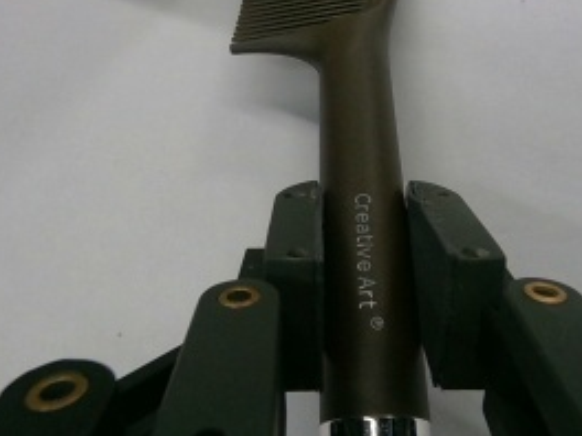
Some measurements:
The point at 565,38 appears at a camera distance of 14.2 centimeters.
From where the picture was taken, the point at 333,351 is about 7.8 centimeters away.
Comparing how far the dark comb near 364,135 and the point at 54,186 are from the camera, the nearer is the dark comb near 364,135.
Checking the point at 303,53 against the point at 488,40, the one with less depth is the point at 303,53.
